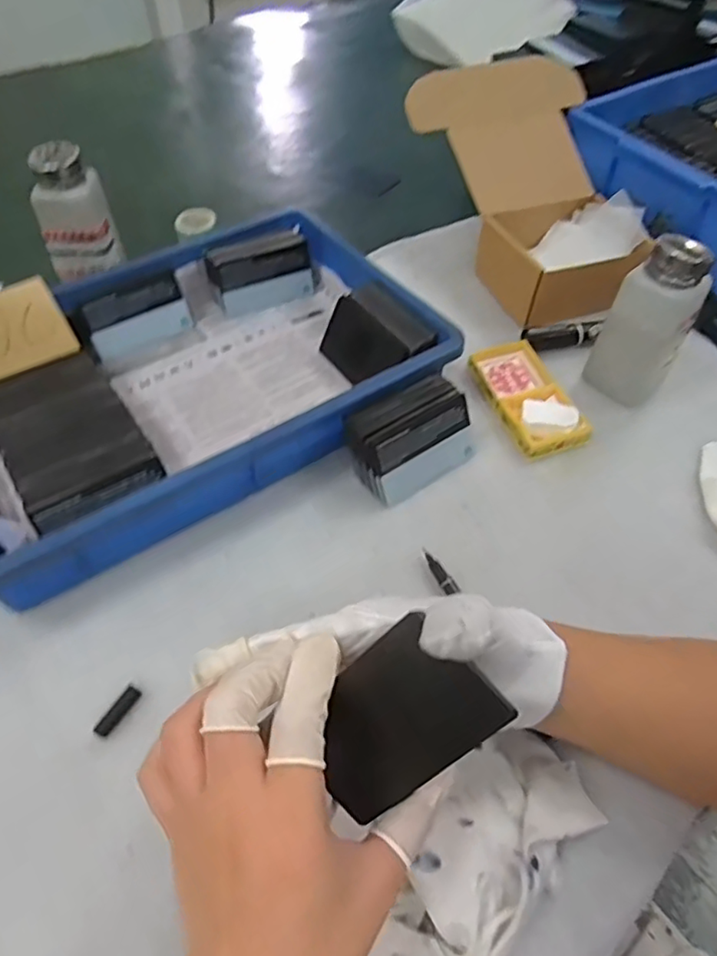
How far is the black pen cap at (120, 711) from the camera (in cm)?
34.3
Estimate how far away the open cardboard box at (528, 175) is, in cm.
58.1
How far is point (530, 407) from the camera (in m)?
0.48
